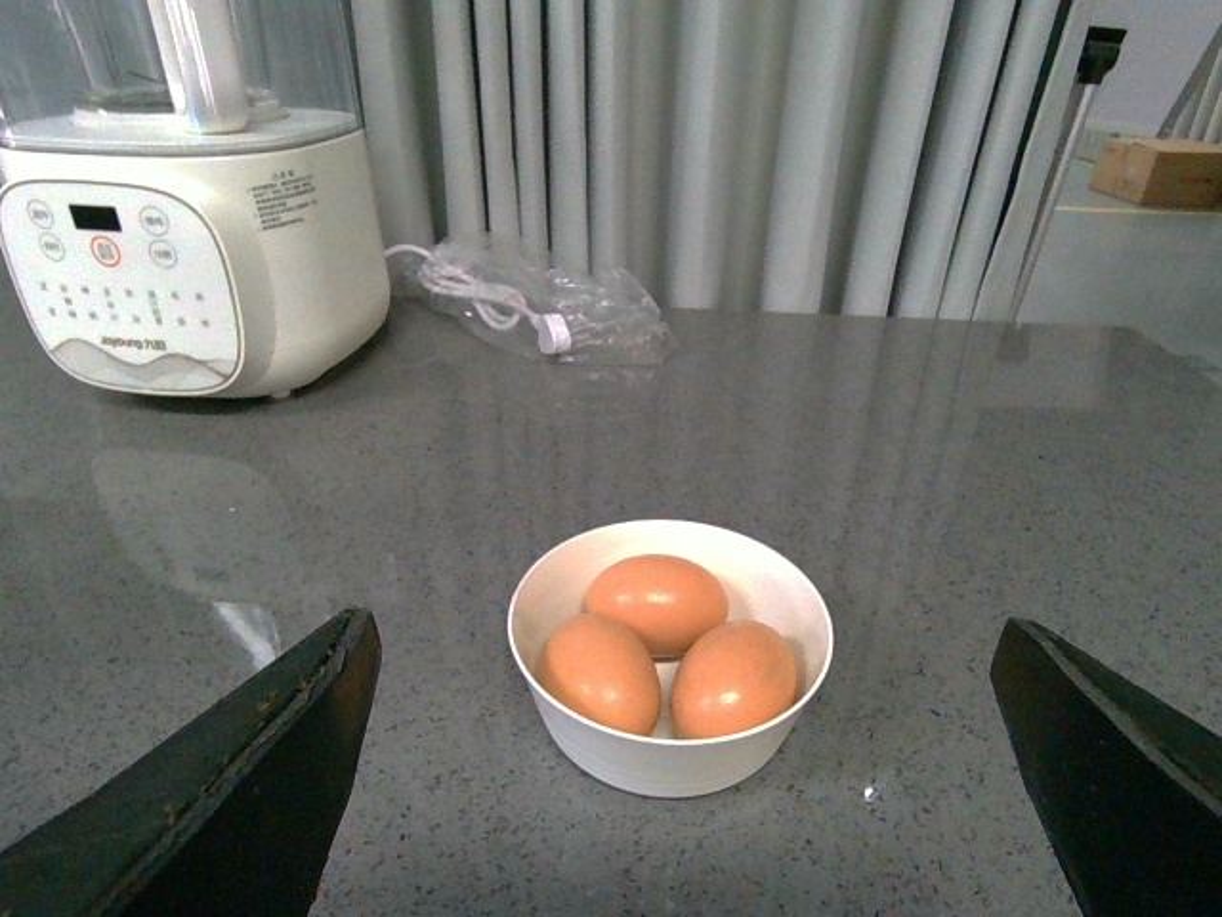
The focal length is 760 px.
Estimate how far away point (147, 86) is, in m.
0.487
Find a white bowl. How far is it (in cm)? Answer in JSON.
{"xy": [770, 591], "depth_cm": 31.0}
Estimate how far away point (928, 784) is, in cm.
27.6
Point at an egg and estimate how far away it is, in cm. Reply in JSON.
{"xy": [736, 679], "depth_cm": 25.5}
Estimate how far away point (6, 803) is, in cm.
26.3
